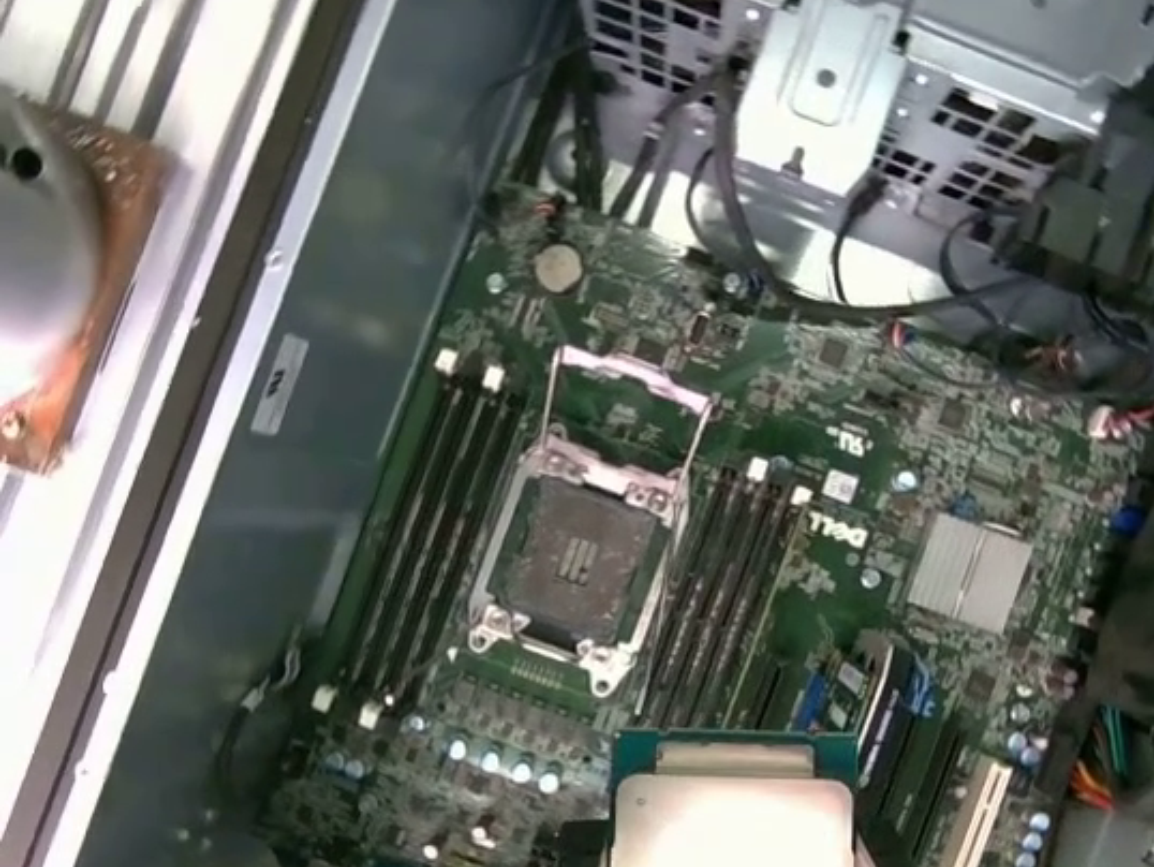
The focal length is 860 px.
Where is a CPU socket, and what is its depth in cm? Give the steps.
Location: (569, 584)
Edges: (509, 488), (674, 548)
Apparent span = √((674 − 509)² + (548 − 488)²) = 176 px
Real span ≈ 7.5 cm
Depth = focal length × real span ÷ apparent span = 860 × 7.5 ÷ 176 = 36.6 cm
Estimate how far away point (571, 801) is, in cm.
36.3
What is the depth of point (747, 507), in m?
0.360
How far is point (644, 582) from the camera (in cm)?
36.3
